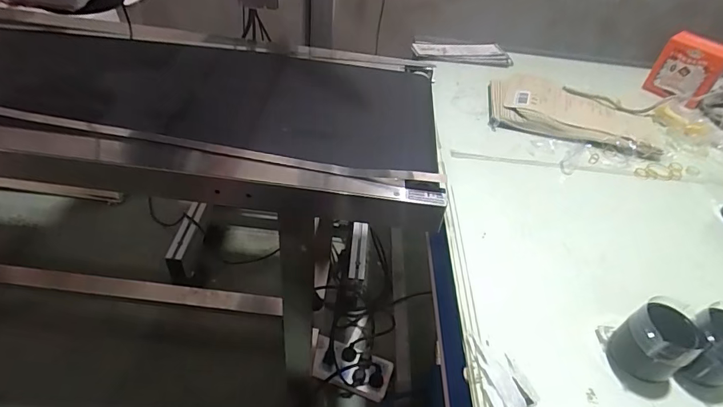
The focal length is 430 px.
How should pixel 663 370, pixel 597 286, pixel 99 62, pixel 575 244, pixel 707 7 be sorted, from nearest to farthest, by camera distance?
pixel 663 370, pixel 597 286, pixel 575 244, pixel 99 62, pixel 707 7

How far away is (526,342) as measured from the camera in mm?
508

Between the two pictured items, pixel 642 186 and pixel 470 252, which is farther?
pixel 642 186

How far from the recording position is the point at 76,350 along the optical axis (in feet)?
3.295

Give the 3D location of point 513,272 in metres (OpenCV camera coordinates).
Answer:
(0.207, 0.094, 0.585)

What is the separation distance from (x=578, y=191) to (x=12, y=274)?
122.6 centimetres

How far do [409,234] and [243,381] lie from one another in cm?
54.9

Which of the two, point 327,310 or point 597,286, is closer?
point 597,286

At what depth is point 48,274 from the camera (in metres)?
1.012

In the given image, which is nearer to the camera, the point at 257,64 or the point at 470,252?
the point at 470,252

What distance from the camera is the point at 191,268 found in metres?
1.143

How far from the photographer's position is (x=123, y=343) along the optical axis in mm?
1033

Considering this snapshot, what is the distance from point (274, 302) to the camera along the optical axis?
1034mm

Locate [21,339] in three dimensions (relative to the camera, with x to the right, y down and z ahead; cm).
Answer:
(-78.7, 31.5, 99.3)

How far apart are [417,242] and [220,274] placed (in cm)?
55.3

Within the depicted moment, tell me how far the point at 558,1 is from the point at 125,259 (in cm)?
145.3

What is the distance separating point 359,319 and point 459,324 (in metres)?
0.646

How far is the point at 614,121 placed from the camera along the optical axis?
831 mm

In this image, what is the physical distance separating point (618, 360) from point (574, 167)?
36.6 cm

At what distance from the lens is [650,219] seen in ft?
2.208

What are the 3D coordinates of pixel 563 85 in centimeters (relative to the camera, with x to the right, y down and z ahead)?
(42.9, -25.0, 90.9)

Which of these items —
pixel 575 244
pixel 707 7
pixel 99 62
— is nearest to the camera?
pixel 575 244

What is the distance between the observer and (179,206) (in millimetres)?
1244
